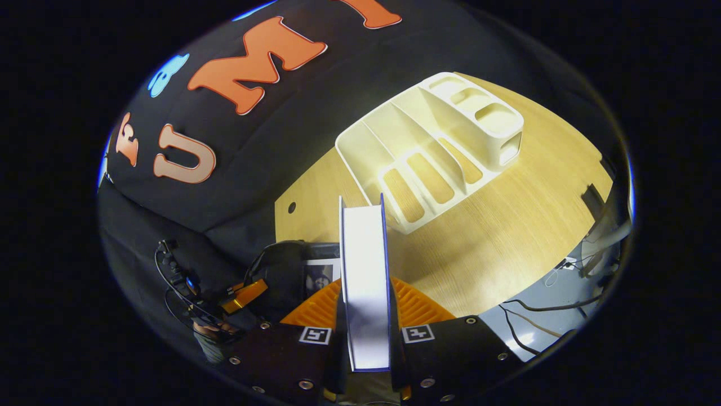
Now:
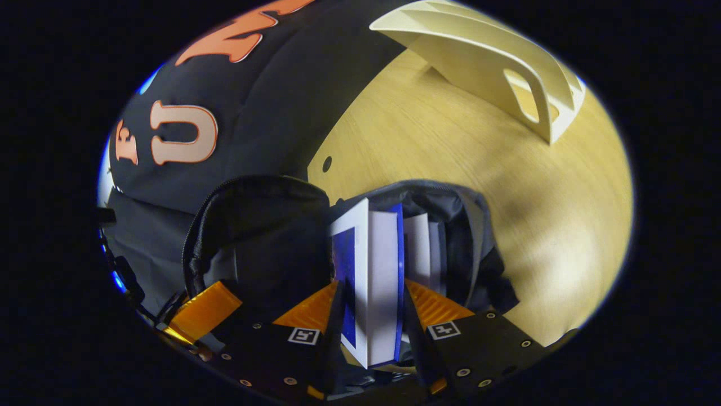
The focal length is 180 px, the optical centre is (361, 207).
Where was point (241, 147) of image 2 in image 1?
[229, 181]
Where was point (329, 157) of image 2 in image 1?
[294, 202]
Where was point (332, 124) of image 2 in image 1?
[299, 175]
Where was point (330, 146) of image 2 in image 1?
[296, 195]
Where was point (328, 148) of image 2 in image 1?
[294, 195]
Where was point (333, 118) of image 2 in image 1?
[301, 171]
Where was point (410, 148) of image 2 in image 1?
hidden
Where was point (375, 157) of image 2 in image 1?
[324, 215]
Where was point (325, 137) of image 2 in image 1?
[291, 184]
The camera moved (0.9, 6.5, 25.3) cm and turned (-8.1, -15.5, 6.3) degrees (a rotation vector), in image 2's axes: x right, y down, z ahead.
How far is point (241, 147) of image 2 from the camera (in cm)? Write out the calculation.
Same point in image 1: (229, 181)
Lens distortion: too large to triangulate
Estimated depth: about 49.8 cm
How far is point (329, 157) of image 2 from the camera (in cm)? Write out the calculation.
Same point in image 1: (294, 202)
Lens distortion: too large to triangulate
Estimated depth: about 54.7 cm
